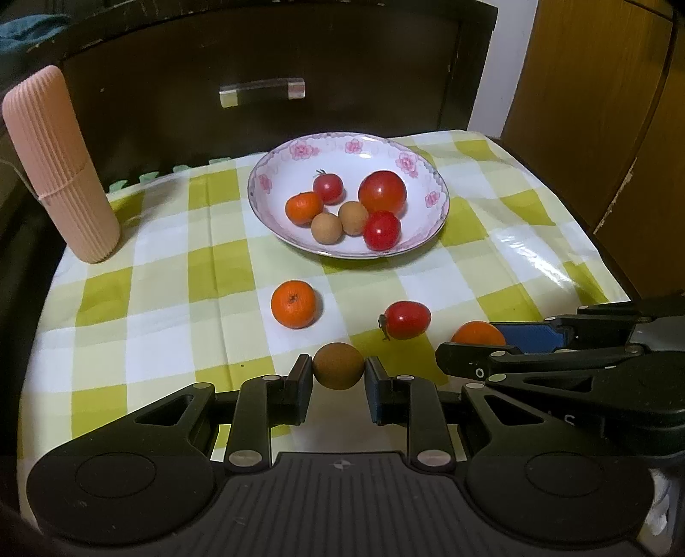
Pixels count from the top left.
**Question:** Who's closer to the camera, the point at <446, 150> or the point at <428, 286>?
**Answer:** the point at <428, 286>

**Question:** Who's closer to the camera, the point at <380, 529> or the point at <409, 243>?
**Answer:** the point at <380, 529>

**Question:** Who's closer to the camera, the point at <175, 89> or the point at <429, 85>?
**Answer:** the point at <175, 89>

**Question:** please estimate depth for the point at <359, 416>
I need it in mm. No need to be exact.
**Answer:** around 197 mm

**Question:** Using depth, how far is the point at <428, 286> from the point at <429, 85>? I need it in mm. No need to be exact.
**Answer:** around 264 mm

